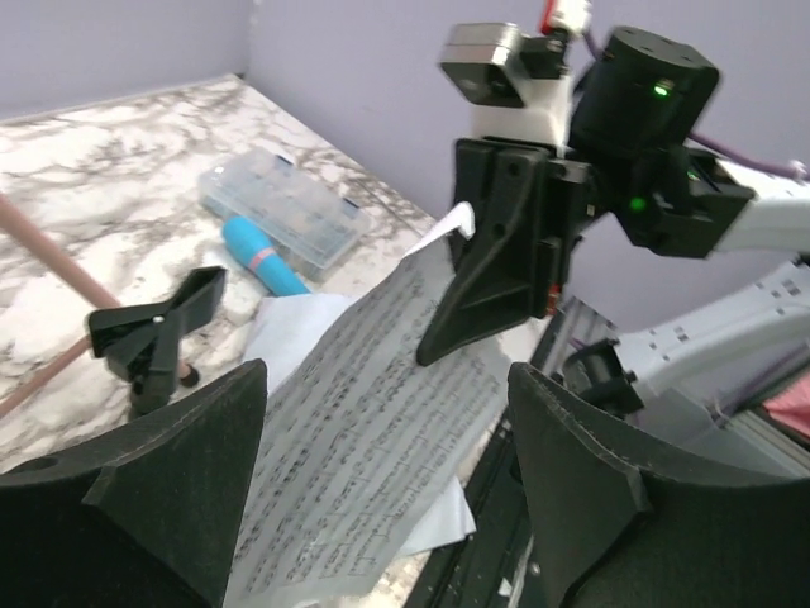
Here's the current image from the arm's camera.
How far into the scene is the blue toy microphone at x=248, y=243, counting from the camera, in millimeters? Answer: 594 millimeters.
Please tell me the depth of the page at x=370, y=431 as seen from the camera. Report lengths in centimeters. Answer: 28.4 centimeters.
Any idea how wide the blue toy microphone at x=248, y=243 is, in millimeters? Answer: 38 millimeters.
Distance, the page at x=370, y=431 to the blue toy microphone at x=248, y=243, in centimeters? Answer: 38.4 centimeters.
